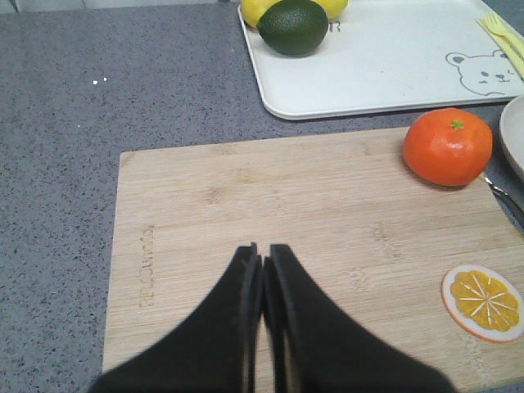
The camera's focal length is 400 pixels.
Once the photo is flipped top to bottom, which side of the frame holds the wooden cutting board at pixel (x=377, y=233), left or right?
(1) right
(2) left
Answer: 1
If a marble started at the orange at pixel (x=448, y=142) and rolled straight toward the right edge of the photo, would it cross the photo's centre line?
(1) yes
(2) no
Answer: 2
